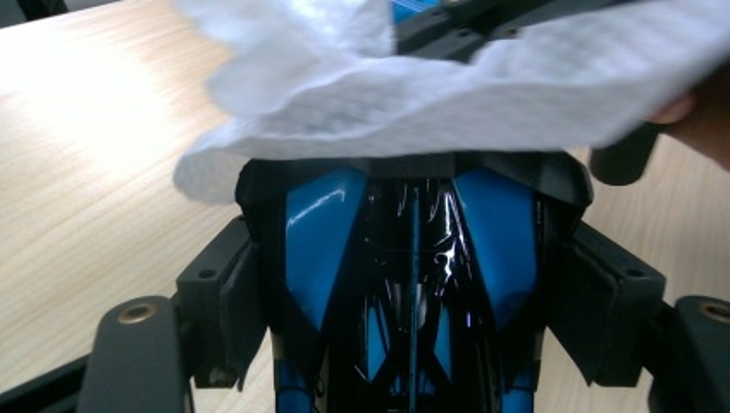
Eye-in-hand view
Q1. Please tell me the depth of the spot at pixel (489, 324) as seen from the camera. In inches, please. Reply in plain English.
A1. About 3.0 in.

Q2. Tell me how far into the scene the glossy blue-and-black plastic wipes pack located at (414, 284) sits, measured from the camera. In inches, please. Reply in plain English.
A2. It's about 3.0 in away.

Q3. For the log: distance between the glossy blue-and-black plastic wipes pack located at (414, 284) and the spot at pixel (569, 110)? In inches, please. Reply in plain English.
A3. Close to 1.9 in.

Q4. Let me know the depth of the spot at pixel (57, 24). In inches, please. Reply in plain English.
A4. 13.3 in or so.

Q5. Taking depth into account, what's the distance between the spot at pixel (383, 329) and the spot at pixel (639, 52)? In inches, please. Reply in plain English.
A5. Close to 3.0 in.

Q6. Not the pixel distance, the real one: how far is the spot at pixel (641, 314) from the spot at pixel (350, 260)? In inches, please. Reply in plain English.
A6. Best guess: 2.1 in.

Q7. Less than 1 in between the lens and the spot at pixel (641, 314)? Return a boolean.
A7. False

